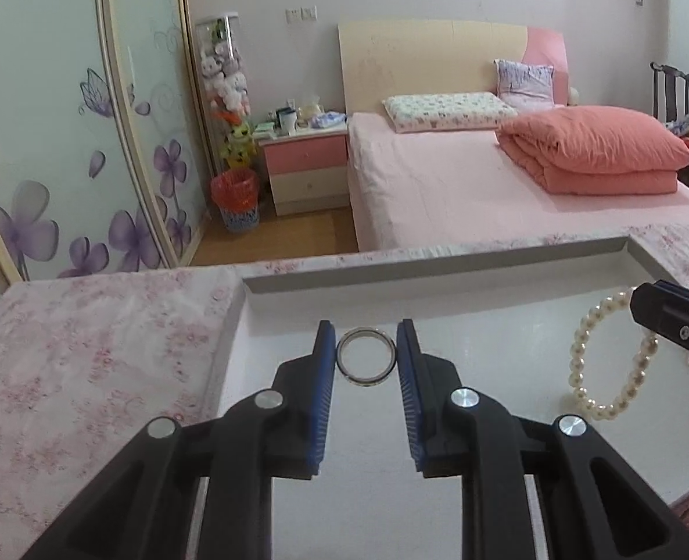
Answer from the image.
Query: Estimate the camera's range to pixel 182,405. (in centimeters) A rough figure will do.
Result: 21 cm
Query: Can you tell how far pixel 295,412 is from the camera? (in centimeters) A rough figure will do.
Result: 8 cm
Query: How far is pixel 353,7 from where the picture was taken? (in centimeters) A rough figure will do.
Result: 161 cm
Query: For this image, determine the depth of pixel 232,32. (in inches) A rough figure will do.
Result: 62 in
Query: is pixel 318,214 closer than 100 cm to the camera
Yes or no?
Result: No
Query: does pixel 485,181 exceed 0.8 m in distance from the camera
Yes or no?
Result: Yes
